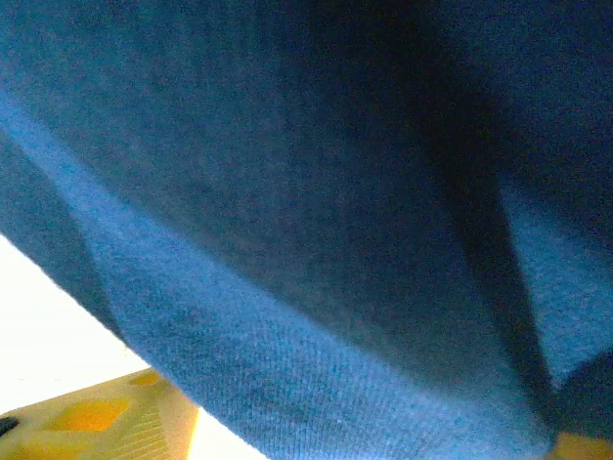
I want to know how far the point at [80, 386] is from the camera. 19.5 cm.
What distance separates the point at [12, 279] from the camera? 18.2 cm.
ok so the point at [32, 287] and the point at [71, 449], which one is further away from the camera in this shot The point at [32, 287].
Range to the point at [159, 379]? 7.8 cm.
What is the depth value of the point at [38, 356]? 19.7 cm.
